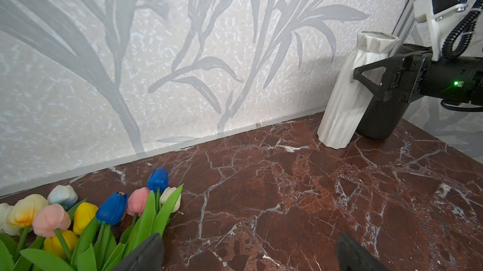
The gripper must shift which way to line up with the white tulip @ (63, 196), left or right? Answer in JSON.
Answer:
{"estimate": "left"}
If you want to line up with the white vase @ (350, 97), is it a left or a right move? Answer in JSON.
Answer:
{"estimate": "right"}
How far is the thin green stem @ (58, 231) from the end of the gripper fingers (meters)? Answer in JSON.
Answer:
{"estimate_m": 0.307}
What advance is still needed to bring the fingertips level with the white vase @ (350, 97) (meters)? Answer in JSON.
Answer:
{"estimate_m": 0.319}
